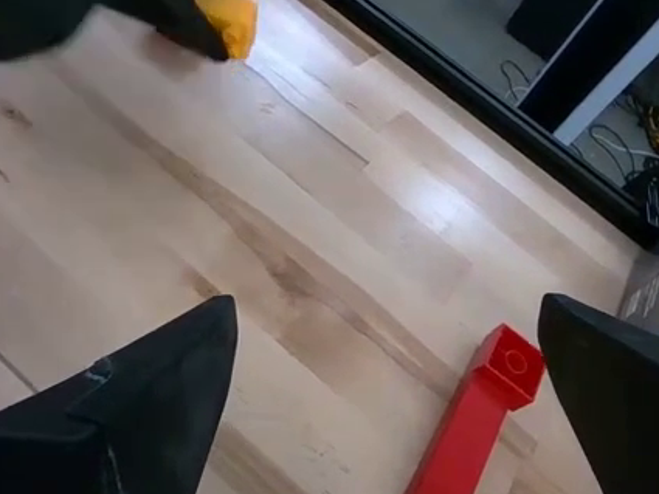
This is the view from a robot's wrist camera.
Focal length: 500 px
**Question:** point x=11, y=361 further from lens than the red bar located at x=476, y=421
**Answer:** No.

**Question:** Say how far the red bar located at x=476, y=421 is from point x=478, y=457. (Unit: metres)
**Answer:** 0.017 m.

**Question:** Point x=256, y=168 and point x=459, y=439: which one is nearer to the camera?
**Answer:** Point x=459, y=439.

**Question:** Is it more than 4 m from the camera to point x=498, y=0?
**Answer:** No.

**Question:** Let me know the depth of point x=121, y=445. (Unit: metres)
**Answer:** 0.063 m.

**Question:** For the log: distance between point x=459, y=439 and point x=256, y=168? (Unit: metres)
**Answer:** 0.191 m.

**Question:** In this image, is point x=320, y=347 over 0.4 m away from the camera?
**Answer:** No.

